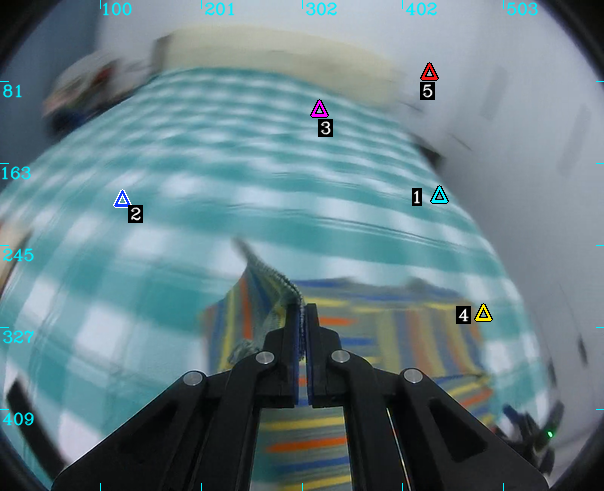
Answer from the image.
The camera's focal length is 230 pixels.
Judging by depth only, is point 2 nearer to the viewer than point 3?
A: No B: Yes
B: Yes
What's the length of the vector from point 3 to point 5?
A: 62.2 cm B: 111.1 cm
B: 111.1 cm
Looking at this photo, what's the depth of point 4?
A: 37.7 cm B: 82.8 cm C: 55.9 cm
A: 37.7 cm
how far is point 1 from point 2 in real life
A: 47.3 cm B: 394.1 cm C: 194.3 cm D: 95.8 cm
D: 95.8 cm
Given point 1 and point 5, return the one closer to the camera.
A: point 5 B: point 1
B: point 1
